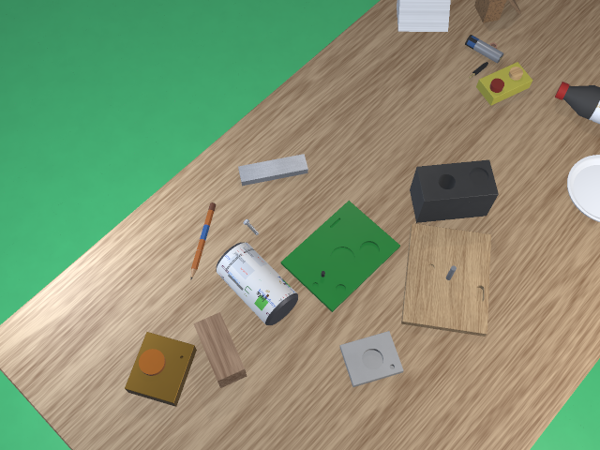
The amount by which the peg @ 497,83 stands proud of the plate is 1.1 cm.
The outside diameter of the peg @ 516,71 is 2.3 cm.
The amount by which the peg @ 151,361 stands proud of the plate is 0.8 cm.
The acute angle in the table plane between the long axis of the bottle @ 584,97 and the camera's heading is 63 deg.
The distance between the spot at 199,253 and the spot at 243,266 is 10.4 cm.
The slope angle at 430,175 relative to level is 0 deg.
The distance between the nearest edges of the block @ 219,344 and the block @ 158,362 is 1.1 cm.
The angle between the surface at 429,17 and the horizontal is 45 deg.
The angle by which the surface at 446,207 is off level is 90 deg.
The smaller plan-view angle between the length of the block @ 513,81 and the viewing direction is 61 deg.
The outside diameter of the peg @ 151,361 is 3.7 cm.
